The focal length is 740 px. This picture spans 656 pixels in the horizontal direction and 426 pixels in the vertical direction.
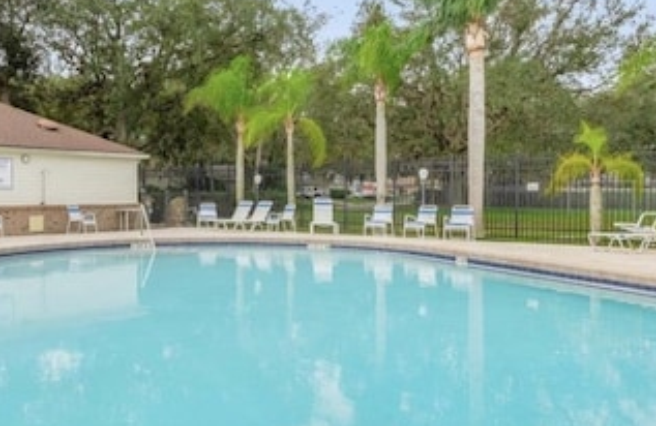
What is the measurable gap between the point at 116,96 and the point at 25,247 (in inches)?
405

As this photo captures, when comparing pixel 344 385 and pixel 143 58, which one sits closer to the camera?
pixel 344 385

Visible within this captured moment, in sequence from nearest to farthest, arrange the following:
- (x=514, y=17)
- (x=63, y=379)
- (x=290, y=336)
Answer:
(x=63, y=379) < (x=290, y=336) < (x=514, y=17)

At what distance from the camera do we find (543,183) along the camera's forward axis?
59.7ft

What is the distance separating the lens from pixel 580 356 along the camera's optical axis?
7546 mm

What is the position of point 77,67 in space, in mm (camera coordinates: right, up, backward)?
(-8817, 5131, -25236)

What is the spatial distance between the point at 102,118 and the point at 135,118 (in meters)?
2.46

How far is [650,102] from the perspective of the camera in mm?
34495

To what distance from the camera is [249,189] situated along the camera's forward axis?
88.0 feet

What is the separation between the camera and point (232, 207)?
966 inches

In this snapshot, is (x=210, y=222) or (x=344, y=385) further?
(x=210, y=222)

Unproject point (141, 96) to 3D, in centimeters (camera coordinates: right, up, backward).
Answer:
(-642, 402, -2487)

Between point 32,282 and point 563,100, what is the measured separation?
21.3 meters

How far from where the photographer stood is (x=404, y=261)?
612 inches

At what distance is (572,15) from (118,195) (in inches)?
765

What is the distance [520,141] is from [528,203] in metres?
7.60

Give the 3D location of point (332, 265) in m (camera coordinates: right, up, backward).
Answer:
(0.06, -1.04, -14.63)

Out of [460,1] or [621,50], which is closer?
[460,1]

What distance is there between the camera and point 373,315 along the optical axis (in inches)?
378

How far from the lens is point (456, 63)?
2730 centimetres

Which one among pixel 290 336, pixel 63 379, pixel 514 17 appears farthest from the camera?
pixel 514 17

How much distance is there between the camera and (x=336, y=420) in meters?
5.34

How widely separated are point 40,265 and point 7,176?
5659 millimetres
